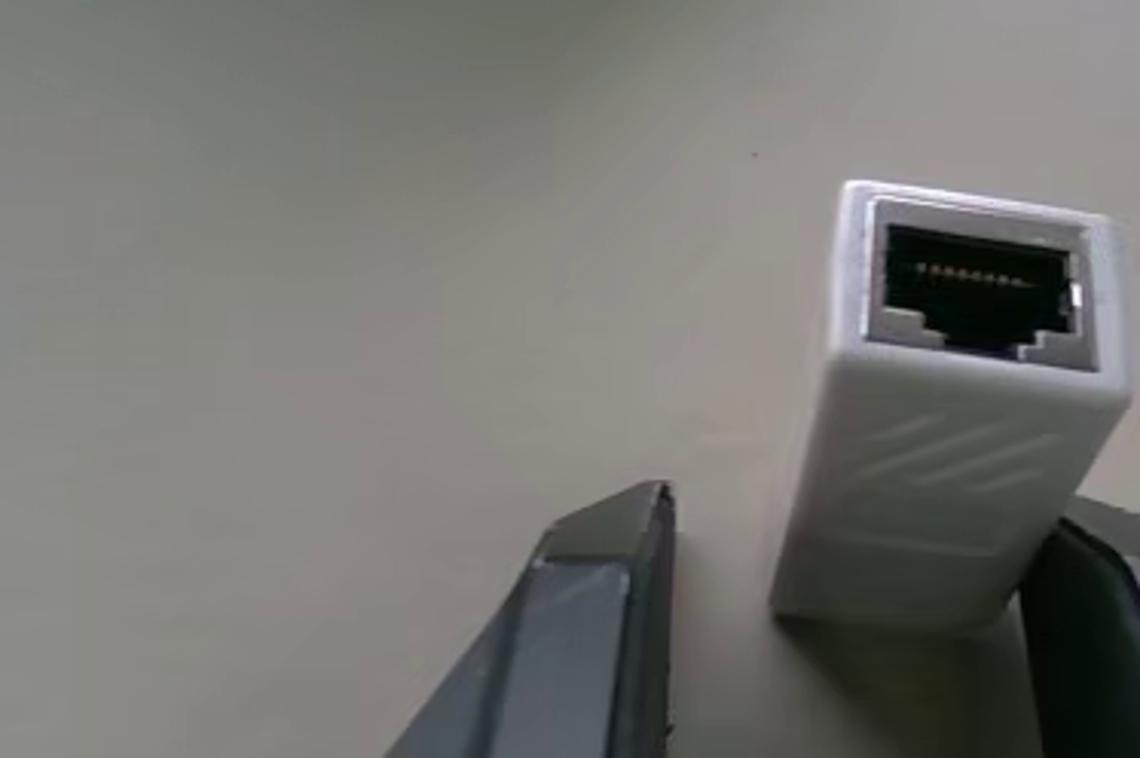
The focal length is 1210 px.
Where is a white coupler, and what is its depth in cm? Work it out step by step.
Position in the image: (958, 404)
Edges: (824, 395), (1101, 444)
Size in the image = sqrt((1101 - 824)**2 + (444 - 395)**2) = 281 px
Actual size ~ 1.8 cm
Distance from the camera = focal length * actual size / size in the image = 1210 * 1.8 / 281 = 7.8 cm
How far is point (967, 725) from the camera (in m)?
0.103
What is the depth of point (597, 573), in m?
0.077
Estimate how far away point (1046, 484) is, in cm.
8.2
